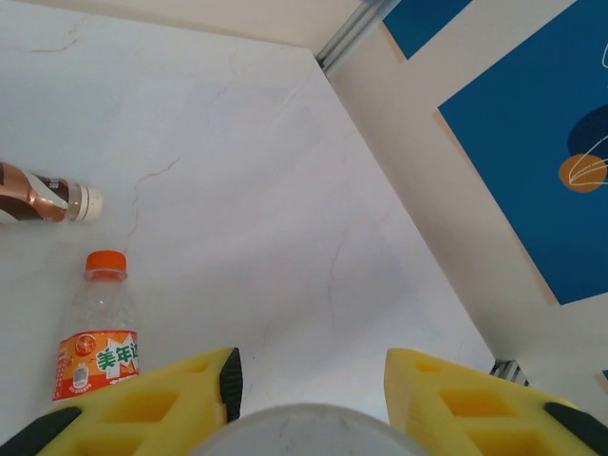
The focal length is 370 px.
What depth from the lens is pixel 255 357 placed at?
38.4 cm

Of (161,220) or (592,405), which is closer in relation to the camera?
(161,220)

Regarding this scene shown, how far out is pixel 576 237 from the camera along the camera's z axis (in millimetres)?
607

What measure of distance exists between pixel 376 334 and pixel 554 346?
15.39 inches

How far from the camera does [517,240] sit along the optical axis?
2.181 ft

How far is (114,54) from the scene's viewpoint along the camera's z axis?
1.466 feet

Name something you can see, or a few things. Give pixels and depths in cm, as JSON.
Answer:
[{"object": "white cap", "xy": [91, 203], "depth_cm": 32.1}]

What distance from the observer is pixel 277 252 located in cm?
46.7

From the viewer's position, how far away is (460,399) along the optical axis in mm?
71

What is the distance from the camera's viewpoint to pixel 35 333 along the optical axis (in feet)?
0.92

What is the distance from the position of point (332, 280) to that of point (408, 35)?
1.666 feet

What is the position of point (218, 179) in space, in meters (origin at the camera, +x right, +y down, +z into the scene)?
(-0.106, -0.060, 0.462)

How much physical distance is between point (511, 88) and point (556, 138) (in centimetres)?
10.9

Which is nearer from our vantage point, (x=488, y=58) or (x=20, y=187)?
(x=20, y=187)

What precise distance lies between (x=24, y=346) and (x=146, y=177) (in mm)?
194

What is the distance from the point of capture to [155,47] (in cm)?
49.2

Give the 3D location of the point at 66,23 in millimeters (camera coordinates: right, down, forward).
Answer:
(-273, -233, 423)

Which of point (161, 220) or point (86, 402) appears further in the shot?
point (161, 220)
